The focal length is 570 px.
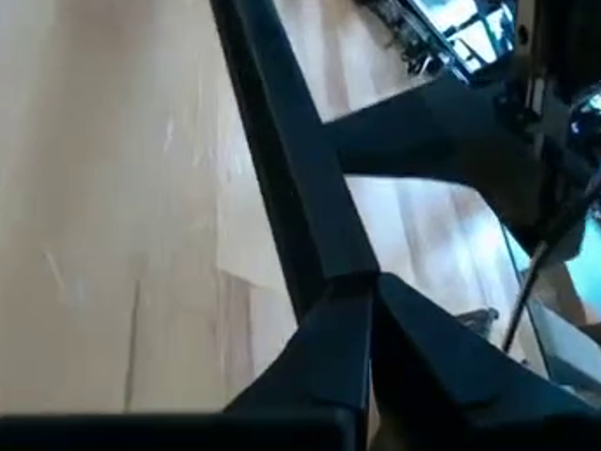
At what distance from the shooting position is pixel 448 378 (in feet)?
0.216

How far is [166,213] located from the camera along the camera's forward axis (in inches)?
9.28

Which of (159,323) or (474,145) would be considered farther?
(159,323)

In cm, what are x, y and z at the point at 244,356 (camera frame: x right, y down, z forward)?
(-2.3, 5.3, 23.5)

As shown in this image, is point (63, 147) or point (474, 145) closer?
point (474, 145)

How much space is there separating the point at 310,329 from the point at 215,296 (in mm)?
163

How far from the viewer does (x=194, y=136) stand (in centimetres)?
27.3

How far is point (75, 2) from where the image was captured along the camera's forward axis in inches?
9.69

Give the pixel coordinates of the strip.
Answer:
[286, 183]

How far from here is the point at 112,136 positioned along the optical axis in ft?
0.753

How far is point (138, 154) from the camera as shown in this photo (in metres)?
0.238

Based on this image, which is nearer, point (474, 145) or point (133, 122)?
point (474, 145)

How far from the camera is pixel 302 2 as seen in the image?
1.361 feet

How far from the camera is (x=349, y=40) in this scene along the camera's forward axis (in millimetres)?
457

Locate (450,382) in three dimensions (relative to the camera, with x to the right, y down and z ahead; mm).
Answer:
(17, 18, 65)

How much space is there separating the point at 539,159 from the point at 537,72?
0.088 ft

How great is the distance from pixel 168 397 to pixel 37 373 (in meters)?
0.046

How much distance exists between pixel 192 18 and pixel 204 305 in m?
0.174
